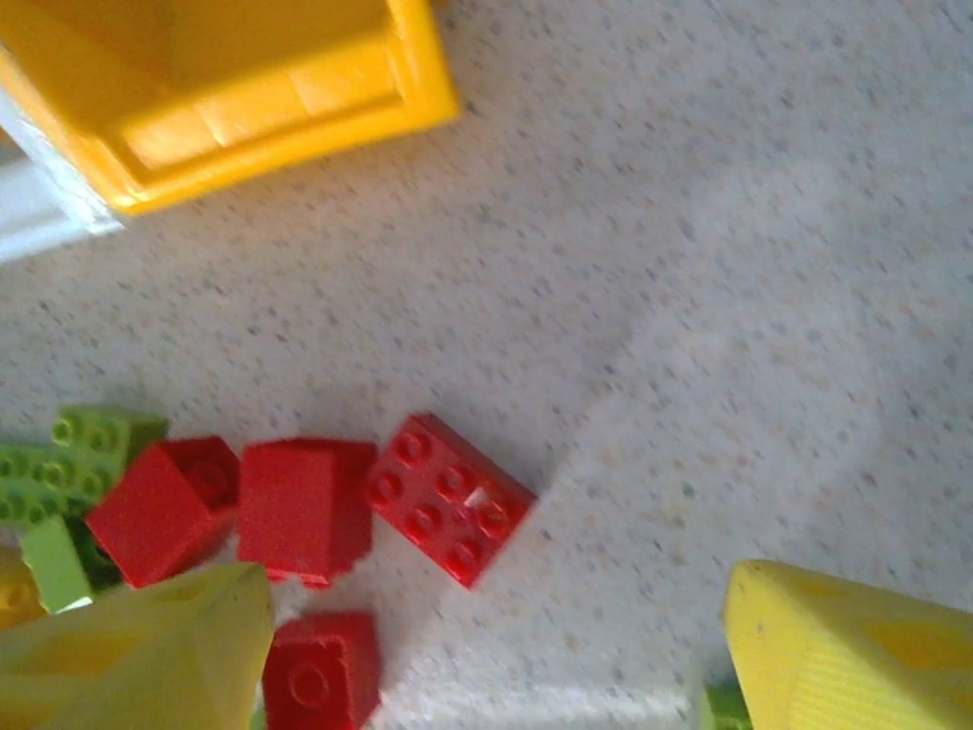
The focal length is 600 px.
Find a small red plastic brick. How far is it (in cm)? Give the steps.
Location: (437, 490)
Opposite edges: (386, 450), (502, 543)
Apparent size = √((502 − 386)² + (543 − 450)²) = 149 px
Actual size ≈ 4.5 cm
Distance = focal length × actual size ÷ apparent size = 600 × 4.5 ÷ 149 = 18.1 cm
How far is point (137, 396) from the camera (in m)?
0.228
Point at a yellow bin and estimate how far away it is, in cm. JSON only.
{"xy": [174, 99], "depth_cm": 17.5}
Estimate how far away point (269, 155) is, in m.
0.183
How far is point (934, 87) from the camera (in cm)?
17.0
